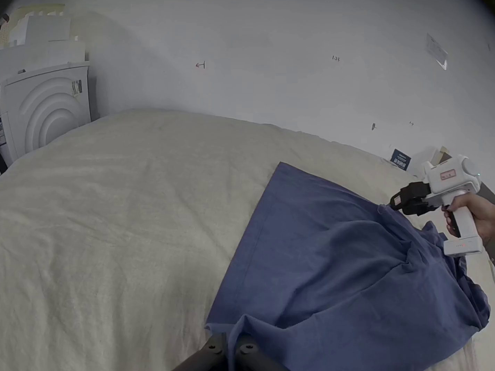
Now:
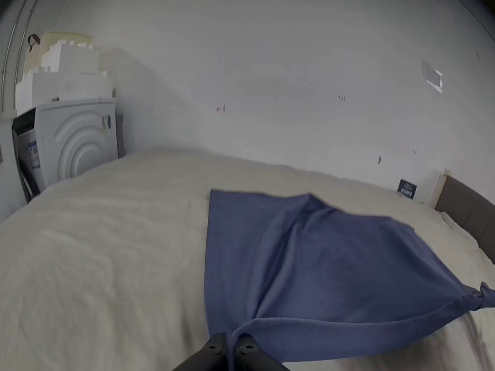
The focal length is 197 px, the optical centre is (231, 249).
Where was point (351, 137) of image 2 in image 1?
[345, 100]
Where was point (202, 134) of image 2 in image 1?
[180, 92]
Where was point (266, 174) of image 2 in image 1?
[247, 132]
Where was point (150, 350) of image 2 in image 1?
[81, 346]
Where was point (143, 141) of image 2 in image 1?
[118, 103]
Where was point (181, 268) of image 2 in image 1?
[123, 243]
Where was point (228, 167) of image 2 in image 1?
[204, 124]
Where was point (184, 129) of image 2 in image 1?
[161, 87]
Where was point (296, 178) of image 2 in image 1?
[280, 137]
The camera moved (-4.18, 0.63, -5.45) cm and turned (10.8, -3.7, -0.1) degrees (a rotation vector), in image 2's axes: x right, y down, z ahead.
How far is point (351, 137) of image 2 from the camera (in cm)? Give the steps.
In image 1: (345, 100)
Lens distortion: too large to triangulate
Depth ≈ 87.2 cm
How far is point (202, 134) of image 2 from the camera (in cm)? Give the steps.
In image 1: (180, 92)
Lens distortion: too large to triangulate
Depth ≈ 98.8 cm
